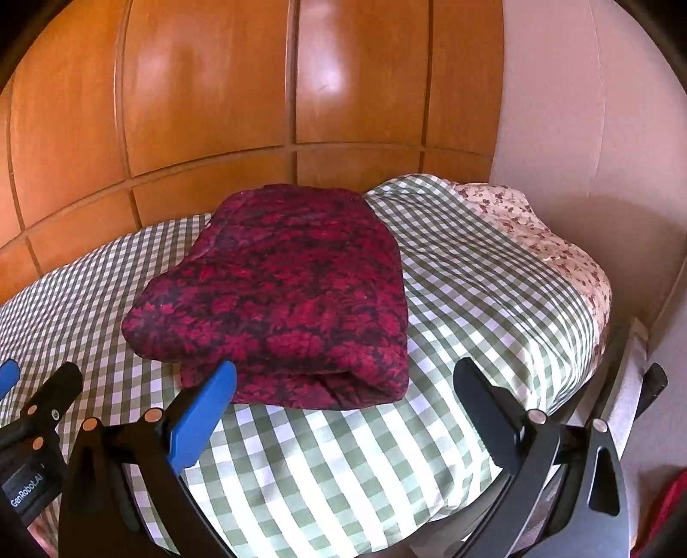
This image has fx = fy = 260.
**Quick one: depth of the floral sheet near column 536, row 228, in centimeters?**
59.5

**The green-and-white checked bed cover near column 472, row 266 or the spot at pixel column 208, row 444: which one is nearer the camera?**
spot at pixel column 208, row 444

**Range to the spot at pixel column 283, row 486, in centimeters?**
15.3

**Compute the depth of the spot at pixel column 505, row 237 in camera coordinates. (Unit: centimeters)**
50.2

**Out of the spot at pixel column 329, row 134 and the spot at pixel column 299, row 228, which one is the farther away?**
spot at pixel column 329, row 134

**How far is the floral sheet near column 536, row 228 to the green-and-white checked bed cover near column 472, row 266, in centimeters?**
42.4

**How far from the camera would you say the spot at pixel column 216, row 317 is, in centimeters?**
14.8

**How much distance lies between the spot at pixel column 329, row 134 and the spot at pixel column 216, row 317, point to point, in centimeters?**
64.0

